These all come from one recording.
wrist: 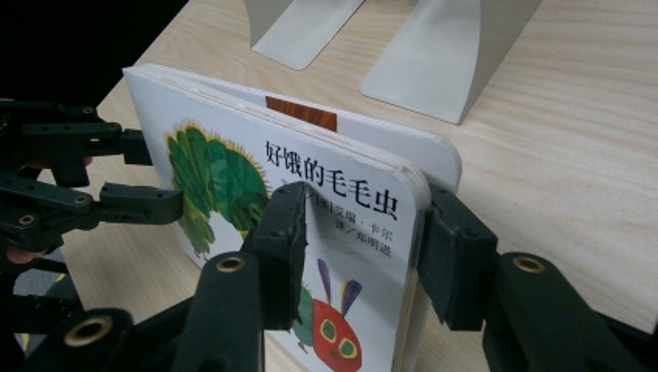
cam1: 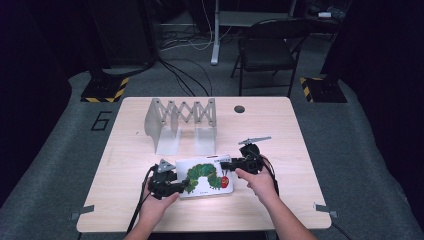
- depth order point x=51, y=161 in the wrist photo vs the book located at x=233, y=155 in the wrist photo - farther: Point x=51, y=161 in the wrist photo
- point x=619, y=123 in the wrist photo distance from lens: 0.17 m
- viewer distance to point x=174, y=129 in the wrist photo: 0.17 m
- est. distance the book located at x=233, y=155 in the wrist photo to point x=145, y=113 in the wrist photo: 0.09 m
